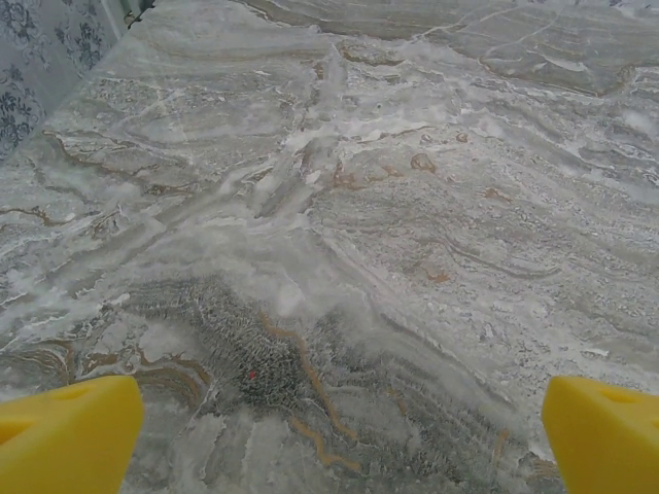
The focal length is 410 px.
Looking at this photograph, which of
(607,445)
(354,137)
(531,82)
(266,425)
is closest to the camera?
(607,445)

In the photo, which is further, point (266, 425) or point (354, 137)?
point (354, 137)

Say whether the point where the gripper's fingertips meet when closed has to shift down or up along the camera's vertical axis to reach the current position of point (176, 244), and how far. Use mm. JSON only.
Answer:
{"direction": "up", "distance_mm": 37}

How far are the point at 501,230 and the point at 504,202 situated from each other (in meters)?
0.019

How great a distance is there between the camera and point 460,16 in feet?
1.090

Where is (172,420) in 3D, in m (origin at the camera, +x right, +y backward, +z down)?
(-0.058, -0.144, 0.062)

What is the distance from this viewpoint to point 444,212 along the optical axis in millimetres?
202

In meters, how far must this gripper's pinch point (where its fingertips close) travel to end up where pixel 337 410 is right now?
0.058

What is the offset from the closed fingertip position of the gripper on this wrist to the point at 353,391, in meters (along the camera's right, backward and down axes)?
(0.006, -0.057, 0.018)

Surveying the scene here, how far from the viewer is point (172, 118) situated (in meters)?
0.253

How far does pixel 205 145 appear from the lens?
23.7cm

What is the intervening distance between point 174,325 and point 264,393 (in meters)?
0.049

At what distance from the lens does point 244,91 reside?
0.888ft

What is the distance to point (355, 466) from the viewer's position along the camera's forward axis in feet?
0.442

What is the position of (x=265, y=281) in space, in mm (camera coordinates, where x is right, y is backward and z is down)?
(-31, -180, 15)

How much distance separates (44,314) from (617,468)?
0.201 metres

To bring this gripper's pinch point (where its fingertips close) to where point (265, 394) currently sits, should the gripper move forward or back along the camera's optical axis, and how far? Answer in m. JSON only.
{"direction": "forward", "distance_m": 0.056}

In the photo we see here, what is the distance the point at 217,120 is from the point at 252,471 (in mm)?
199

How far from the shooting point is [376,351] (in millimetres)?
159

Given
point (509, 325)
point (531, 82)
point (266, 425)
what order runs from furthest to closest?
1. point (531, 82)
2. point (509, 325)
3. point (266, 425)

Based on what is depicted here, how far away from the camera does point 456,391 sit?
149 mm

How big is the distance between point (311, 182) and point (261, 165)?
32 mm

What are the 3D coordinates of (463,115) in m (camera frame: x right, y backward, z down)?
(0.080, -0.250, -0.082)

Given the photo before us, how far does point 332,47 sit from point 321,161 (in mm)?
129

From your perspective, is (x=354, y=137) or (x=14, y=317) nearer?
(x=14, y=317)

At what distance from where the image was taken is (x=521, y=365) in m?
0.154
